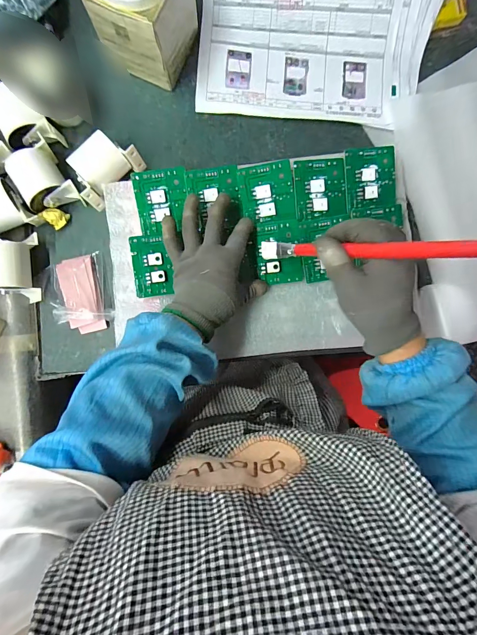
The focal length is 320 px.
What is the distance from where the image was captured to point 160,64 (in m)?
0.447

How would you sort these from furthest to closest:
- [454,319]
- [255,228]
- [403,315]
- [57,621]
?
1. [454,319]
2. [255,228]
3. [403,315]
4. [57,621]

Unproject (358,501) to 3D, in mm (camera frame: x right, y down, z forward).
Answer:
(76, 116, 205)

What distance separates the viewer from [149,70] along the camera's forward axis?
0.474m

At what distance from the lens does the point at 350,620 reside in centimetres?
14.2

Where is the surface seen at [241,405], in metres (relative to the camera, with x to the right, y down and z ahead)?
(0.004, 0.103, 0.375)

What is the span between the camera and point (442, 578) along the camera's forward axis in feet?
0.534

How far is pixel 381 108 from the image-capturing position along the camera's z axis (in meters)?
0.498

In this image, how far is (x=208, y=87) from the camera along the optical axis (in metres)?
0.493

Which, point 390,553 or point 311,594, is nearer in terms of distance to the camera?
point 311,594

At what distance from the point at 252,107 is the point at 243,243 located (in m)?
0.248

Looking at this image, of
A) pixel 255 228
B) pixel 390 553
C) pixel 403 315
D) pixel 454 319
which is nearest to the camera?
pixel 390 553

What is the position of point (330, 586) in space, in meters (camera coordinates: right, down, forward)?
(0.043, 0.126, 0.152)

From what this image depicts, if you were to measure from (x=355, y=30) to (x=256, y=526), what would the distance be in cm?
67.5

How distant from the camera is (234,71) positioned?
0.499m

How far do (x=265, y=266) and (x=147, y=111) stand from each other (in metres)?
0.315

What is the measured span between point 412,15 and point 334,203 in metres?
0.332

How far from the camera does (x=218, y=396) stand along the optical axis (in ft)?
1.334

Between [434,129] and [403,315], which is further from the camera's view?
[434,129]

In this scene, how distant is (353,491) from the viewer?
0.212 m

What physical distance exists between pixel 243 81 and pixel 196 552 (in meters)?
0.587

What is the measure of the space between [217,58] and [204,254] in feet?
1.128
